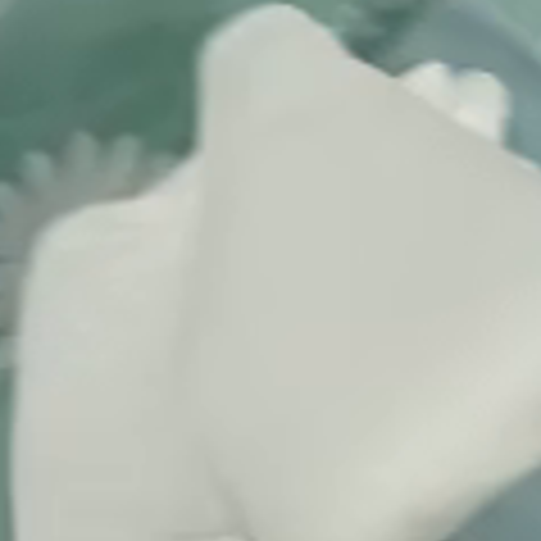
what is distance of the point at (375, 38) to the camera 47.8 cm
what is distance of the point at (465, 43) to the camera 47.2 cm
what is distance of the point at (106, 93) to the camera 48.8 cm
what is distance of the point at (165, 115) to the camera 48.7 cm
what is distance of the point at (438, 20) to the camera 47.5 cm
